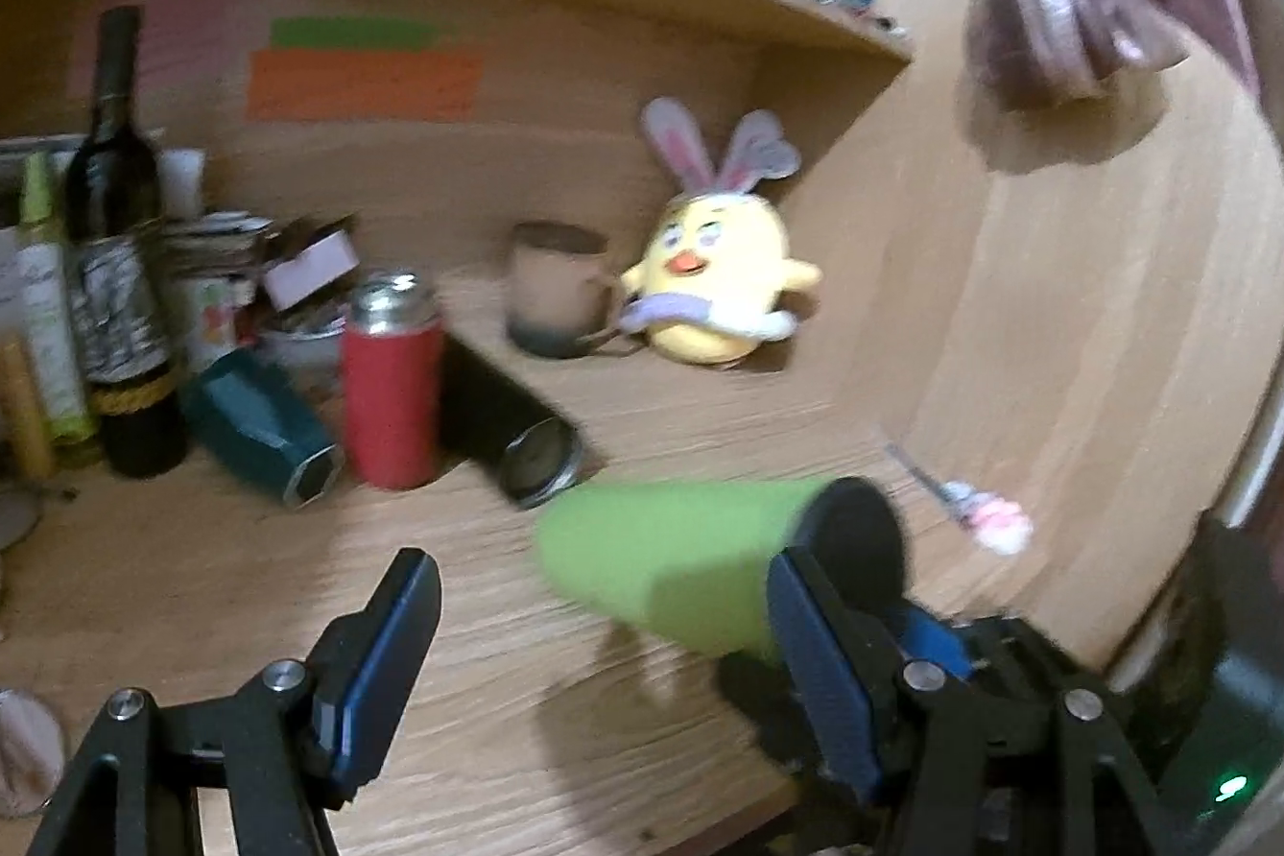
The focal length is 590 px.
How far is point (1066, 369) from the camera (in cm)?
35.2
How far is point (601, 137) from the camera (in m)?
0.560
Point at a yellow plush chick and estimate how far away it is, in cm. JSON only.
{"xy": [715, 285], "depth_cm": 53.8}
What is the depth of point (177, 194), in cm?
29.7
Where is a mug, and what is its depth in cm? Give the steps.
Pixel: (553, 299)
Edge pixels: (558, 359), (565, 222)
Apparent size = √((565 − 558)² + (359 − 222)²) = 137 px
Physical size ≈ 13.3 cm
Depth = focal length × physical size / apparent size = 590 × 13.3 / 137 = 57.3 cm
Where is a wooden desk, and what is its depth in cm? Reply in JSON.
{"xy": [451, 670], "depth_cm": 24.4}
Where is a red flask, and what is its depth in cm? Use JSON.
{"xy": [391, 382], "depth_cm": 31.4}
